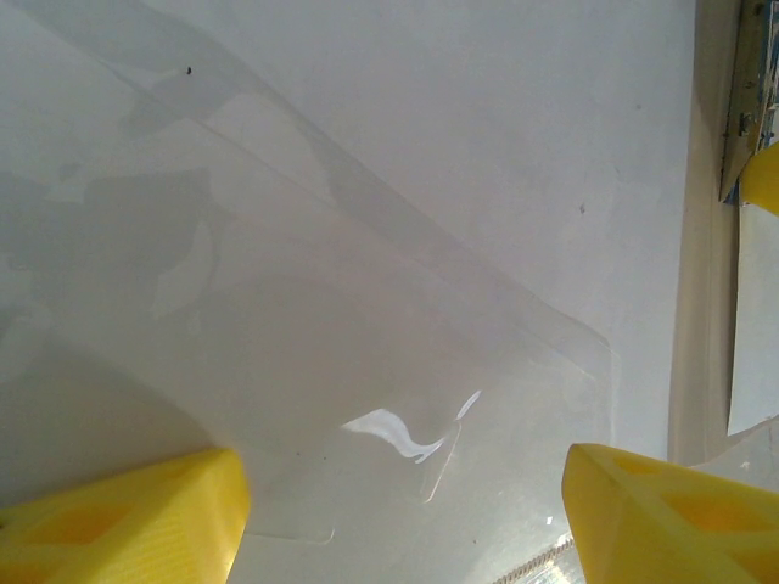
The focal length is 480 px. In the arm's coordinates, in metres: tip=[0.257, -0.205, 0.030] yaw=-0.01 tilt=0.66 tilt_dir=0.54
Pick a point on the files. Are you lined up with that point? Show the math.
Files: at (366, 342)
Spot straight below the gripper: (359, 441)
Offset right in the picture ≈ 0.002 m
Offset up in the picture ≈ 0.023 m
Picture right, in the arm's axes = (cos(yaw), sin(yaw)) = (cos(-0.01), sin(-0.01)) = (1.000, -0.010)
Picture up, in the arm's axes = (-sin(yaw), cos(yaw)) = (0.010, 1.000)
Move = offset right * picture right + offset up * picture up = 0.002 * (1.000, -0.010) + 0.023 * (0.010, 1.000) = (0.002, 0.023) m
Target = tip + move = (0.257, -0.205) + (0.002, 0.023) = (0.259, -0.182) m
Distance to move = sqrt(0.002^2 + 0.023^2) = 0.023 m
Lined up (within 0.02 m)? 0.023 >= 0.02, so no
